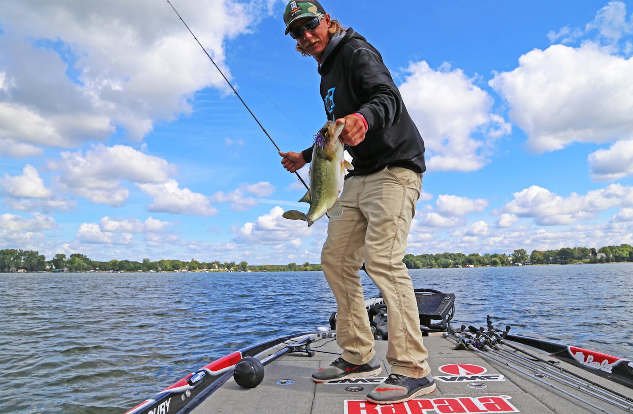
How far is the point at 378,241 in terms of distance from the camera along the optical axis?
118 inches

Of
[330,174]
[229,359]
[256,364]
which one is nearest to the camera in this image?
[330,174]

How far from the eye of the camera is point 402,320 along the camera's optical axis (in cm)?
289

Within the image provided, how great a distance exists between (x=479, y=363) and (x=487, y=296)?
23.7 metres

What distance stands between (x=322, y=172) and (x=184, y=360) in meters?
6.93

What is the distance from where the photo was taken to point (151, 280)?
75562mm

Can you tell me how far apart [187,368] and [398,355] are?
226 inches

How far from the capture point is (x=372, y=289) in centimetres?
2569

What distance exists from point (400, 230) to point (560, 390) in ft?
5.15

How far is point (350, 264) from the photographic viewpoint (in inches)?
132

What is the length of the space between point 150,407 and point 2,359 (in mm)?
8738

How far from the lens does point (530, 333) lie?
10.7 m

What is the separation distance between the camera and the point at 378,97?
8.91ft

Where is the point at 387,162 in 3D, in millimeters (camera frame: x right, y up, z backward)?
(547, 344, -3070)

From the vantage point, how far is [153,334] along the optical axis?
1124 cm

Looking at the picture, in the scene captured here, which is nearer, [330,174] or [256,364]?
[330,174]

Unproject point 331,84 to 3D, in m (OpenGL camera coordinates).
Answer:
(0.12, 1.03, -3.36)

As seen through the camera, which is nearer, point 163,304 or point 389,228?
point 389,228

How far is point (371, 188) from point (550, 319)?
14160 mm

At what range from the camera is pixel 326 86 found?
346 centimetres

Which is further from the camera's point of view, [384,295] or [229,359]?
[229,359]

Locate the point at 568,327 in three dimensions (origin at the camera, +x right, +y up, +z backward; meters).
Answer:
(7.75, -3.71, -12.30)

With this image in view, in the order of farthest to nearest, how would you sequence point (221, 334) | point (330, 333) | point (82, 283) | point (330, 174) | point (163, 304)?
point (82, 283)
point (163, 304)
point (221, 334)
point (330, 333)
point (330, 174)
